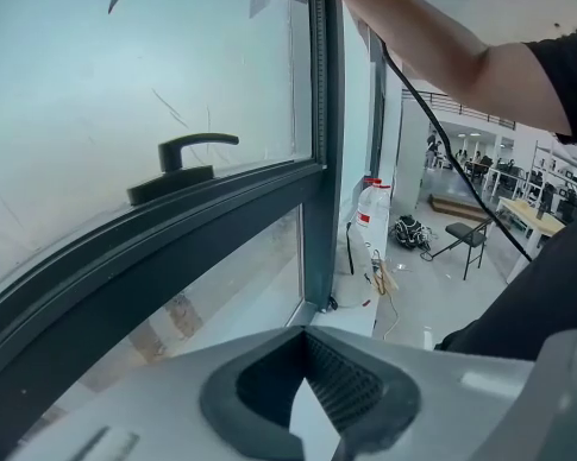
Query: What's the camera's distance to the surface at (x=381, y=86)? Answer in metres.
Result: 1.532 metres.
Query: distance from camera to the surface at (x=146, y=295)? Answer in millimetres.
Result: 162 millimetres.
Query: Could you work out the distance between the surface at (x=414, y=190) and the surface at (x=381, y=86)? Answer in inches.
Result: 68.9 inches.
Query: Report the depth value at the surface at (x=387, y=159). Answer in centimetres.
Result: 259.3 centimetres.
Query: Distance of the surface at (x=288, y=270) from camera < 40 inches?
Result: Yes.
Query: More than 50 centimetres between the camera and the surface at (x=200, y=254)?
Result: No.
